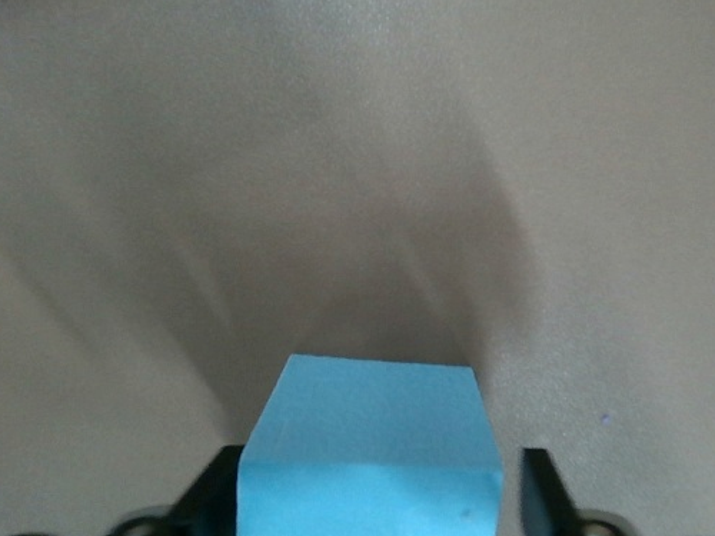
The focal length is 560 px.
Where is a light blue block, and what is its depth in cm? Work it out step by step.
Position in the image: (372, 479)
Edge pixels: (239, 485), (501, 485)
Size in pixels = 501 − 239 = 262 px
Actual size ≈ 5.8 cm
Distance from the camera = focal length × actual size ÷ size in pixels = 560 × 5.8 ÷ 262 = 12.4 cm
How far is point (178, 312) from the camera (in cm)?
17.3
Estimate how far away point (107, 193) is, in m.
0.163
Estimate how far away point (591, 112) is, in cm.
16.1
